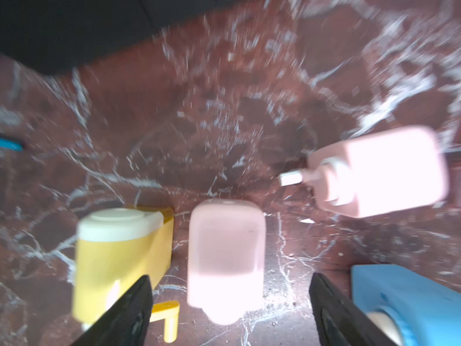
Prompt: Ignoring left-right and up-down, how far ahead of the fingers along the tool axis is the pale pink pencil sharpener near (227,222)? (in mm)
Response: ~39 millimeters

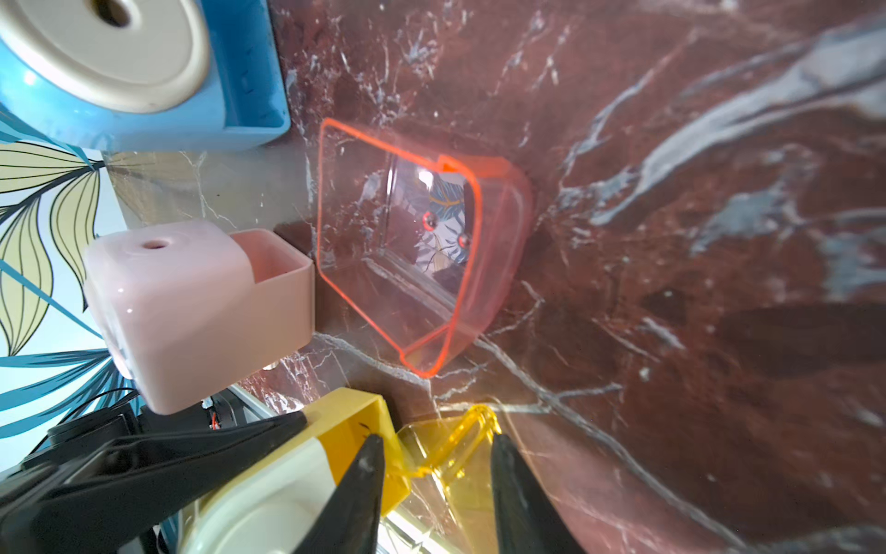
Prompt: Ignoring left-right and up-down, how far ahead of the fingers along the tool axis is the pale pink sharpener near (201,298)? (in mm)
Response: ~44 millimeters

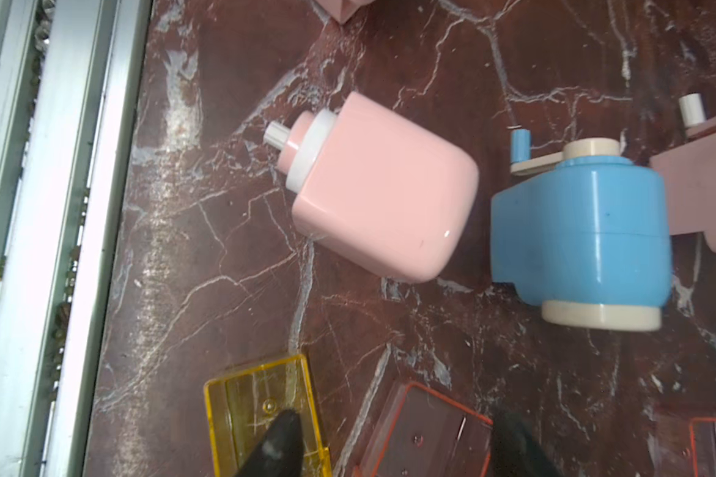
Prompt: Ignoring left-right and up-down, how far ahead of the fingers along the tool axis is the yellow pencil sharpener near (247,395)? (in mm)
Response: ~80 millimeters

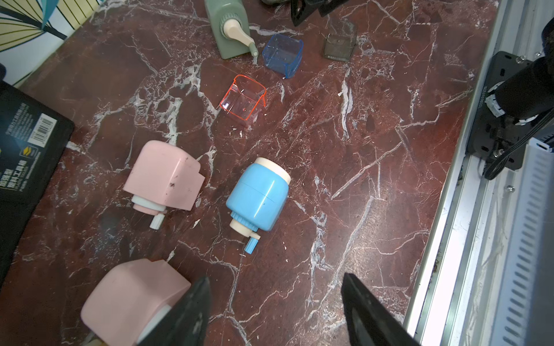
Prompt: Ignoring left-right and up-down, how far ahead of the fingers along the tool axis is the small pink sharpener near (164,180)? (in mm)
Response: ~126 millimeters

